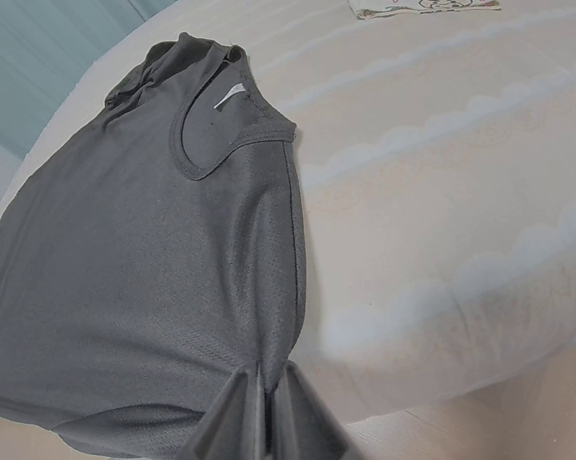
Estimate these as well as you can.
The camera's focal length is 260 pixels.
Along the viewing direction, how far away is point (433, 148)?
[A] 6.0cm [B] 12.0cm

[B] 12.0cm

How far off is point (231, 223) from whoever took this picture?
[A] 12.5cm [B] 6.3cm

[A] 12.5cm

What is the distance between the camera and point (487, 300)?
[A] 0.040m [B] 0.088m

[B] 0.088m

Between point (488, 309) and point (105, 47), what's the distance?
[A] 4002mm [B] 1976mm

[B] 1976mm

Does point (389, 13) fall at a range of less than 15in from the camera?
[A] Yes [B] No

[A] Yes

